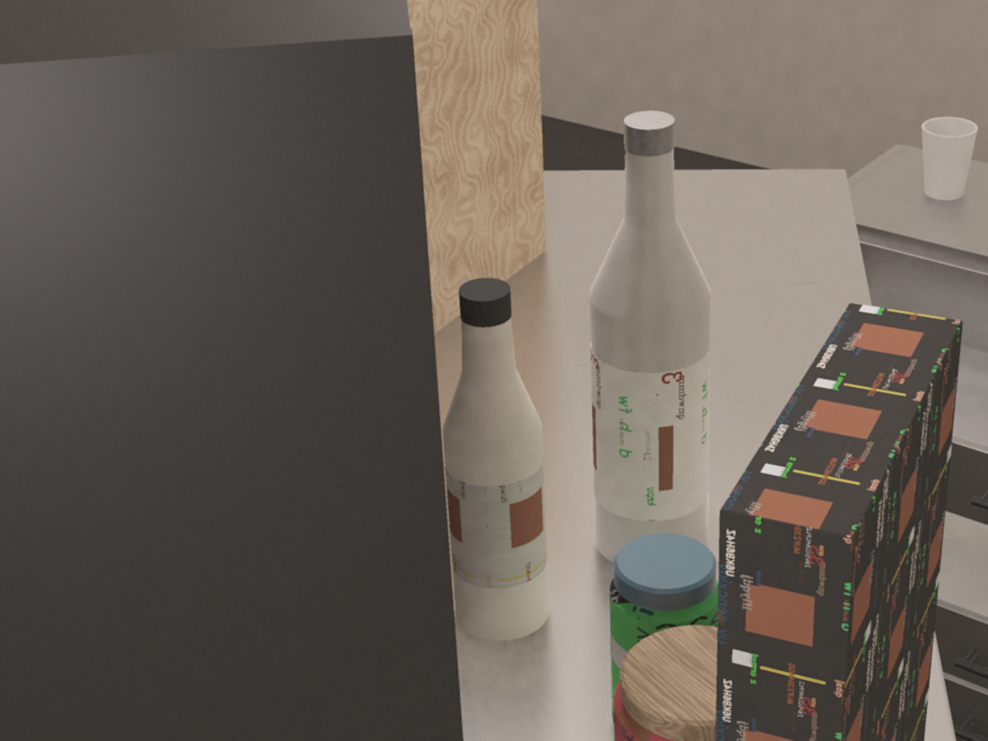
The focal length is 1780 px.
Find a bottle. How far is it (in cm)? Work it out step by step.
Pixel: (650, 358)
Edges: (590, 337), (710, 337)
Span in the image = 710 − 590 = 120 px
True span ≈ 7.4 cm
Distance from the camera = focal length × true span / span in the image = 1780 × 7.4 / 120 = 109.8 cm
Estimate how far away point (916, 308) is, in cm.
219.8
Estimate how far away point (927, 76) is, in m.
3.508
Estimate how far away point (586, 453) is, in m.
1.304
